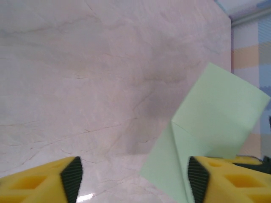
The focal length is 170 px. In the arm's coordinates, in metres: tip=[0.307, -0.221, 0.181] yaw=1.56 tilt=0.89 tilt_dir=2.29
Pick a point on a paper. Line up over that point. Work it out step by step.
Paper: at (211, 122)
Going straight down, the gripper lands at: (47, 138)
Error right in the picture ≈ 0.161 m
Error up in the picture ≈ 0.020 m
Picture right, in the arm's axes = (cos(yaw), sin(yaw)) = (cos(1.56), sin(1.56)) = (0.011, 1.000)
Picture up, in the arm's axes = (-sin(yaw), cos(yaw)) = (-1.000, 0.011)
Move = error right * picture right + error up * picture up = 0.161 * (0.011, 1.000) + 0.020 * (-1.000, 0.011) = (-0.018, 0.161) m
Target = tip + move = (0.307, -0.221) + (-0.018, 0.161) = (0.289, -0.060) m
Length of the move = sqrt((-0.018)^2 + 0.161^2) = 0.162 m
Lined up before moving (within 0.02 m)? 0.162 >= 0.02, so no
